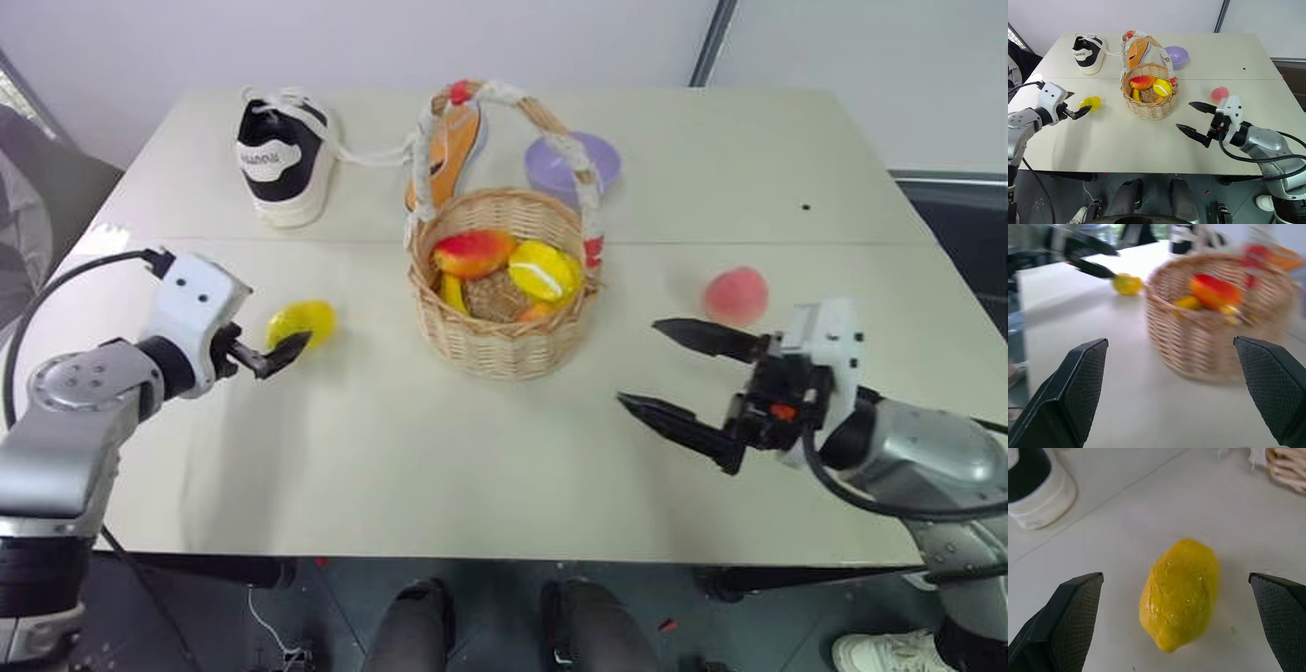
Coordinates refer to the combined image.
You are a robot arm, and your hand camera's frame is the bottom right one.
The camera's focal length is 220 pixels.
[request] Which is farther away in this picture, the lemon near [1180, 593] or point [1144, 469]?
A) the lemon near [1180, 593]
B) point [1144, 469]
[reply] B
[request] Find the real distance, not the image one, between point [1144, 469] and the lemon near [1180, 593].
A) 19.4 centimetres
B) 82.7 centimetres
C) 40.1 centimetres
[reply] A
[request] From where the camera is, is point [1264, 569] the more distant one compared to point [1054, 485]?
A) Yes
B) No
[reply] B
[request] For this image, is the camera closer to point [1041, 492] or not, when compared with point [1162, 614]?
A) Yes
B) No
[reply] B
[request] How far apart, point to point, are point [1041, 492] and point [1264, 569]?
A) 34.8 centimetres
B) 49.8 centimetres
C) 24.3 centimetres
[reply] C
